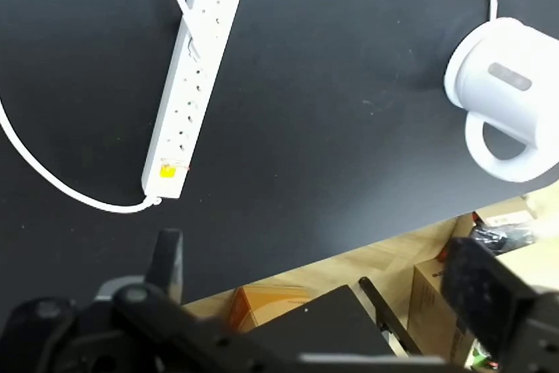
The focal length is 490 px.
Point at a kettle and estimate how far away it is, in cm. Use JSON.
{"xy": [537, 98], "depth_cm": 63.8}
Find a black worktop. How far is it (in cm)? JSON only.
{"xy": [315, 141], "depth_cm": 73.4}
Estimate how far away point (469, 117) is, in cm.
78.3
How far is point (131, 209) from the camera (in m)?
0.698
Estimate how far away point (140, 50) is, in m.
0.586
